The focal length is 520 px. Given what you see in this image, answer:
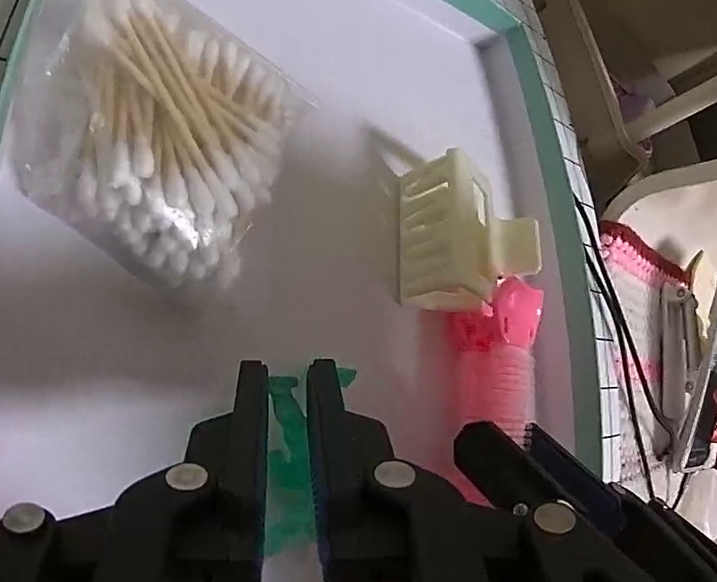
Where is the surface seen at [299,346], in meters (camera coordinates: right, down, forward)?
(-0.018, 0.017, 0.157)

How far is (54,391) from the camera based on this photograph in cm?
11.0

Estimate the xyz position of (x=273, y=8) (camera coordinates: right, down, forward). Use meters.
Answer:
(-0.031, -0.110, 0.181)

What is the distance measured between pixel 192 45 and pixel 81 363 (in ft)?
0.30

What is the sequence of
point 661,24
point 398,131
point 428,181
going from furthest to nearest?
1. point 661,24
2. point 398,131
3. point 428,181

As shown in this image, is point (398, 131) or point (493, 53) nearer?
point (398, 131)

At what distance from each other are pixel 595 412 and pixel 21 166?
231 mm

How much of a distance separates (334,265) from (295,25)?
3.86 inches

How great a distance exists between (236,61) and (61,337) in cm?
9.0

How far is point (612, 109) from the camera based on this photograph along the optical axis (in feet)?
1.25

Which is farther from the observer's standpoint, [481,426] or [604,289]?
[604,289]

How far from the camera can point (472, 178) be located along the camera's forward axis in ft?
0.59

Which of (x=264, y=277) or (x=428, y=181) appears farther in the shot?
(x=428, y=181)

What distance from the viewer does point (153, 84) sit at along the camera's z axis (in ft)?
0.38

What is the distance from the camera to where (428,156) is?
0.21 metres

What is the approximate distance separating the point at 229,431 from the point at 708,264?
0.53 metres

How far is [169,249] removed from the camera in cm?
11.7

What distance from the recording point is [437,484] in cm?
8.0

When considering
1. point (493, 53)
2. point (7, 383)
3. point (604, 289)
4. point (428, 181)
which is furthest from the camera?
point (604, 289)

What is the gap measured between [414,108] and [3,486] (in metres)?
0.21

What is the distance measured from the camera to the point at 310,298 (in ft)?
0.53

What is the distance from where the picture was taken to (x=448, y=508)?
7.4cm

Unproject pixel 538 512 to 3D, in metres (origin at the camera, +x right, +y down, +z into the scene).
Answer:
(0.029, 0.035, 0.073)
